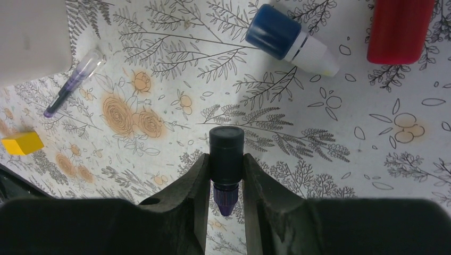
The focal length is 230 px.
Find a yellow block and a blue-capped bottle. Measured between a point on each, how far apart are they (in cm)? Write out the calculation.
Yellow block: pixel (22, 143), depth ≈ 31.0 cm
Blue-capped bottle: pixel (276, 35), depth ≈ 11.4 cm
Offset across the image ≈ 31.1 cm
Depth offset = 31.0 - 11.4 = 19.6 cm
Straight-line distance = √(offset across the image² + depth offset²) = √(31.1² + 19.6²) = 36.8 cm
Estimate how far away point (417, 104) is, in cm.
11.7
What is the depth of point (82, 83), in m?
0.229
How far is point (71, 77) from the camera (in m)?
0.215
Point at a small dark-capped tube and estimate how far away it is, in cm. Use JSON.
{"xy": [226, 135], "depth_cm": 12.8}
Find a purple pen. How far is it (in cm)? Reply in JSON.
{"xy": [93, 61], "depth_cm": 19.6}
